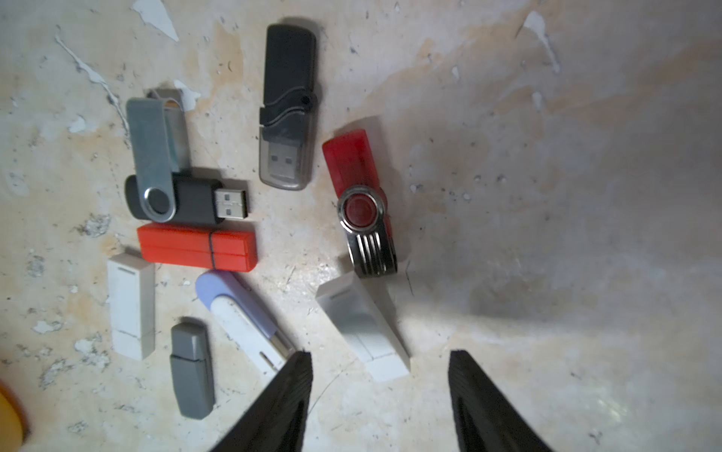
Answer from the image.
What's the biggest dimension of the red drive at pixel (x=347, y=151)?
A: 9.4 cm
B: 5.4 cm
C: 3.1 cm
B
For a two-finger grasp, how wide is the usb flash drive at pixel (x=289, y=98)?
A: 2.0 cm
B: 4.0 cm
A
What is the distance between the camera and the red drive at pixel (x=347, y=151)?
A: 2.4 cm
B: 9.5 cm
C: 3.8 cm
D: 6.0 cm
B
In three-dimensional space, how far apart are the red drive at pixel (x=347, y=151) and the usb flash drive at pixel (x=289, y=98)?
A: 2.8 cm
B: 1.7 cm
A
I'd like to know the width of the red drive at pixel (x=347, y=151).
1.9 cm
